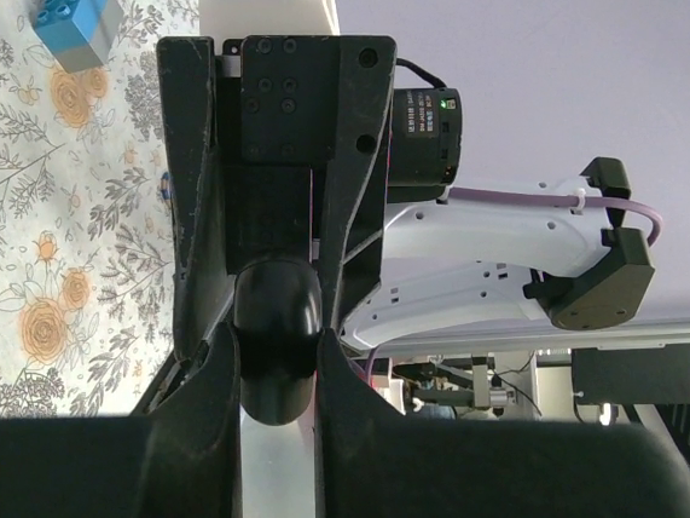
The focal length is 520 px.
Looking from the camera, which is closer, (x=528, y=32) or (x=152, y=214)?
(x=152, y=214)

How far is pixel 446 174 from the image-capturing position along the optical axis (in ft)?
0.98

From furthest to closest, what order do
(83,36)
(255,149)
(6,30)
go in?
(83,36) > (6,30) > (255,149)

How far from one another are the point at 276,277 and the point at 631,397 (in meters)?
1.10

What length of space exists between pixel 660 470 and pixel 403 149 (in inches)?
10.39

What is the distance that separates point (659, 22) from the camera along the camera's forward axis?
697 millimetres

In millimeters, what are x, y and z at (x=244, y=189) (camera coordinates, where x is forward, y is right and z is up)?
(220, -43, 30)

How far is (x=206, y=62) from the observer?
19.3 centimetres

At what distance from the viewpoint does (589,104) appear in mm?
752

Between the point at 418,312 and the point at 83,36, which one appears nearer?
the point at 83,36

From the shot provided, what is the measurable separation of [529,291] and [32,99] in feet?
1.33

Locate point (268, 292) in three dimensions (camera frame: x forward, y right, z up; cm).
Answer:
(13.0, -1.9, -0.8)

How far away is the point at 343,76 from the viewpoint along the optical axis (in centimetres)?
19.6

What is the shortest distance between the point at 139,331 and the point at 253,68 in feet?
0.95

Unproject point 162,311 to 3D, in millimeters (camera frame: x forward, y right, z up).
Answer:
(464, -168, -48)

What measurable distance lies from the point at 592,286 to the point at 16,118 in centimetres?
41.4

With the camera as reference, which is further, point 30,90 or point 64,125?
point 64,125

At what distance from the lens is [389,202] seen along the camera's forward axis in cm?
33.8

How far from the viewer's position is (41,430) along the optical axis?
32 mm

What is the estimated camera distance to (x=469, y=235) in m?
0.37

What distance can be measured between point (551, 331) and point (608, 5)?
0.44 metres

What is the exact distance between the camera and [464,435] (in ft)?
0.13

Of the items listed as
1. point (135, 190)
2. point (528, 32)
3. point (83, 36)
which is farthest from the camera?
point (528, 32)
